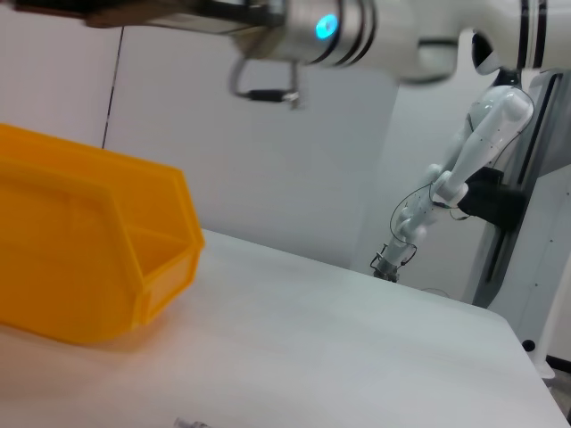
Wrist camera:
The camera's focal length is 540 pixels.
Input: I want to know how far the spot at (372, 215) is from the camera.
Output: Approx. 244.1 centimeters.
Input: I want to know how far the spot at (475, 54) is from the camera.
Output: Approx. 190.1 centimeters.
Input: I want to know how far the spot at (176, 110) is from the camera.
Output: Approx. 78.9 centimeters.
Input: I want to know how far the spot at (21, 137) is from the camera.
Output: Approx. 48.3 centimeters.
Input: I want to know how far the spot at (159, 204) is from the camera.
Output: Approx. 47.5 centimeters.
Input: I want to know how far the spot at (539, 227) is from the camera.
Output: Approx. 182.7 centimeters.
Input: If you measured straight from the spot at (539, 227) to the spot at (176, 110) with a ruler, what would you get?
Output: Approx. 146.4 centimeters.
Input: Checking: how far is the spot at (367, 404) from my camera right now?
Output: Approx. 39.8 centimeters.
